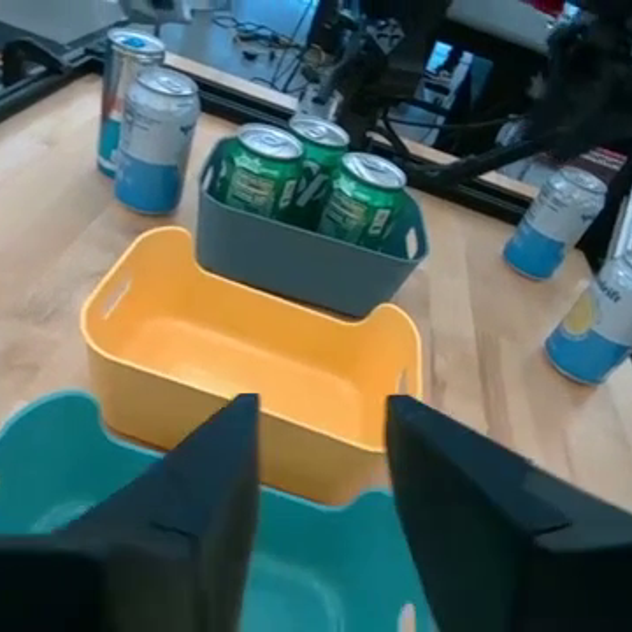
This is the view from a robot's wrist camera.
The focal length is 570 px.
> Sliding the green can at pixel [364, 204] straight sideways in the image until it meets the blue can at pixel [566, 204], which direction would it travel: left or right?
Right.
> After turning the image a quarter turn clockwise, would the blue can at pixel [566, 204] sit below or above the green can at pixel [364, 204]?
Below.
